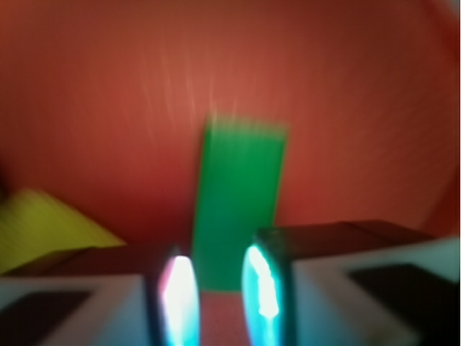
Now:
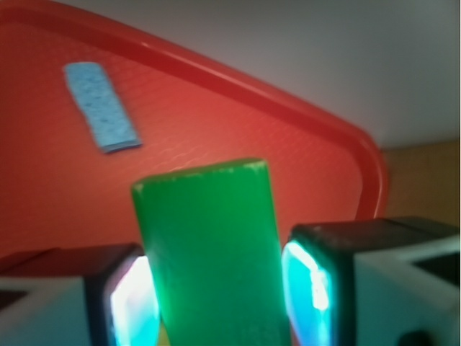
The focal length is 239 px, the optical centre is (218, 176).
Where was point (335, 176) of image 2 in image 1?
[443, 134]
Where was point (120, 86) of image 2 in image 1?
out of view
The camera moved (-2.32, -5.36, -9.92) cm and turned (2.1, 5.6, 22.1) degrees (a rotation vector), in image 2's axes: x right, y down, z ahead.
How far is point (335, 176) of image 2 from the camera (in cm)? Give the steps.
In image 1: (443, 134)
Lens distortion: too large to triangulate
Estimated depth ≈ 21.5 cm
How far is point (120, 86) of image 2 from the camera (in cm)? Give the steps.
In image 1: out of view, so can't triangulate
Estimated depth ≈ 16.9 cm
